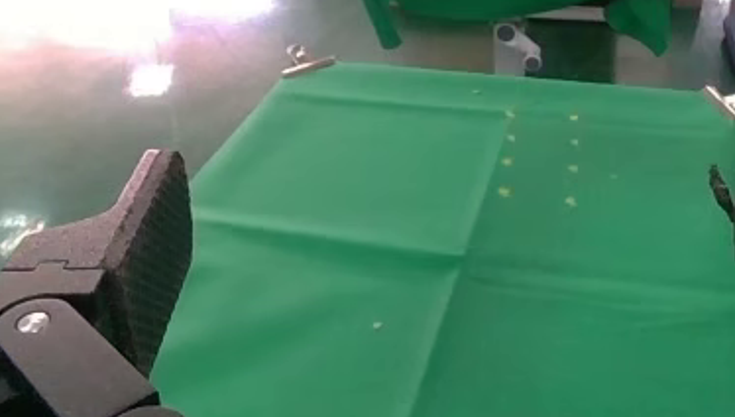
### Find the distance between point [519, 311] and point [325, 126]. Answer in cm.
Approximately 37.1 centimetres

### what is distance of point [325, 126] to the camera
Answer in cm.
Approximately 103.6 centimetres

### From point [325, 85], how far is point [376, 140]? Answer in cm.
Approximately 14.4 centimetres

